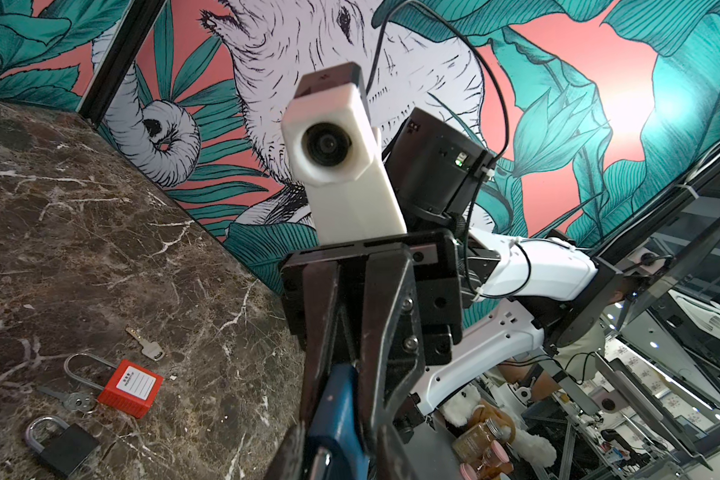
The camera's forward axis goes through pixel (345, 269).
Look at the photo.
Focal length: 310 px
Q1. The camera defines the axes x forward, y left, z up. What's the position of the small silver key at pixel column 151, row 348 relative to it in inches?
A1. (15.1, 9.0, -3.9)

